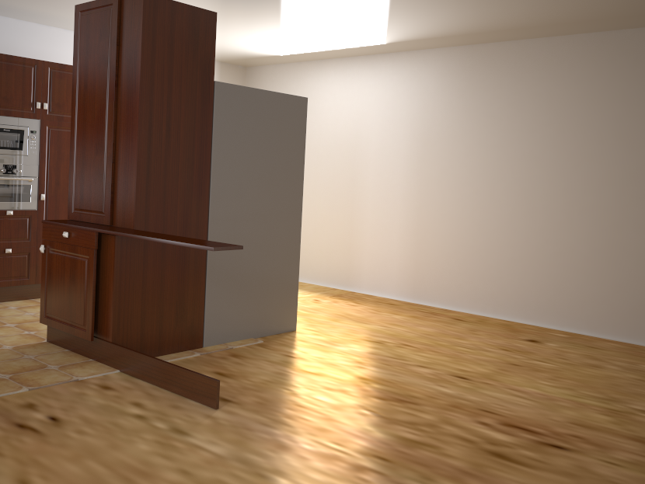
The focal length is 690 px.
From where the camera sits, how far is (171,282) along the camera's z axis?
4292mm

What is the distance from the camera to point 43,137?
572cm

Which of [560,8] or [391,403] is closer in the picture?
[391,403]

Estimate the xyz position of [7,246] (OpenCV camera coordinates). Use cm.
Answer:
(-259, 4, 559)

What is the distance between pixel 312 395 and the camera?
3.73 metres

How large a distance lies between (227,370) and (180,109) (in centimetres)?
161

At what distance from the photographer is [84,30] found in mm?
4292

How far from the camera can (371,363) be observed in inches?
174

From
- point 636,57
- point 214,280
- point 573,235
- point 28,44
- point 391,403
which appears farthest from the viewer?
point 28,44

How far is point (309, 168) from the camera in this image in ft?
24.9

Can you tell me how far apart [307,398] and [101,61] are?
238 centimetres

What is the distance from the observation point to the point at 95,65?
13.8 feet

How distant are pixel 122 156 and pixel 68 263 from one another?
737 mm

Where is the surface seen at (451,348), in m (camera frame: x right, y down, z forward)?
(0.92, 0.75, 4.96)

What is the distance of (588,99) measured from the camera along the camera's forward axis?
18.4ft

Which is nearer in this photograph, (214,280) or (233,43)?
(214,280)

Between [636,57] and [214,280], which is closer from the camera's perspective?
[214,280]

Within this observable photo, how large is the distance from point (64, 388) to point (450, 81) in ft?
14.5

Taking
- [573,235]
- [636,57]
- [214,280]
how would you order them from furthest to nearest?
[573,235]
[636,57]
[214,280]

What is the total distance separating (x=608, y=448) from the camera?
3215mm

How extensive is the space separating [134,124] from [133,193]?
409 mm

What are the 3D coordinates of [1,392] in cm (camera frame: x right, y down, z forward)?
(-161, 76, 345)

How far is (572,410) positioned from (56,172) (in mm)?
4447
